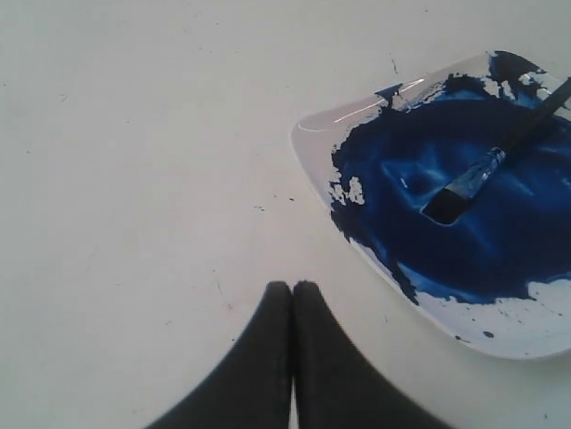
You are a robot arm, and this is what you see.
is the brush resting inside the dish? yes, the brush is lying in the dish.
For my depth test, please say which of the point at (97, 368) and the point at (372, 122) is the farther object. point at (372, 122)
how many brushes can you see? there's just one brush.
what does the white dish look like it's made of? it looks like smooth plastic or glazed ceramic.
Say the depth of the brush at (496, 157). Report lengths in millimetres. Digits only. 324
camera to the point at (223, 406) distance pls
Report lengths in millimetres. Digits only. 67
